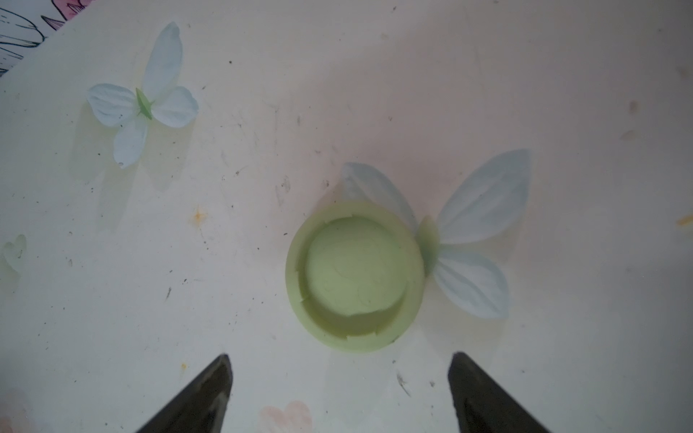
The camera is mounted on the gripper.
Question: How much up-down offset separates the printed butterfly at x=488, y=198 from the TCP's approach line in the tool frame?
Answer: It's 0.040 m up.

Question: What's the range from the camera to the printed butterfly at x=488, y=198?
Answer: Somewhere near 0.136 m.

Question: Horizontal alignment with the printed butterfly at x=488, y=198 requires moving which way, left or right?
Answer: Right!

